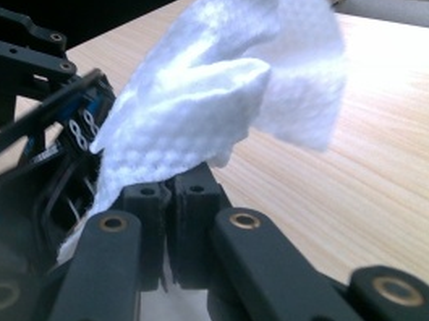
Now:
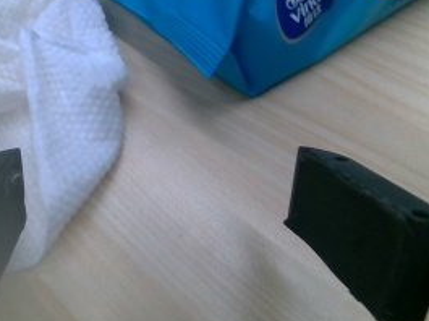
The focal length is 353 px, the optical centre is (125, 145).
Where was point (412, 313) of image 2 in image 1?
on the gripper
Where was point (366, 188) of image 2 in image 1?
on the gripper
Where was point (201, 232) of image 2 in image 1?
out of view
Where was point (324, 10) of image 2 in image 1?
out of view
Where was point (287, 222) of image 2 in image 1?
on the gripper
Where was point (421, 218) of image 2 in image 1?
on the gripper
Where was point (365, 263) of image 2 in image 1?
on the gripper
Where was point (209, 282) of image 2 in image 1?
out of view
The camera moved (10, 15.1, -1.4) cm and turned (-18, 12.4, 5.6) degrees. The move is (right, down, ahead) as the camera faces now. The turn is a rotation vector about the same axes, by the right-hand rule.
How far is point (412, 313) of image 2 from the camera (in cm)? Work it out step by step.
In image 1: it moves with the camera, so can't triangulate
Depth by eye ≈ 6.6 cm
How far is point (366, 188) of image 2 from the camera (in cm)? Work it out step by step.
In image 1: it moves with the camera, so can't triangulate
Depth by eye ≈ 7.1 cm
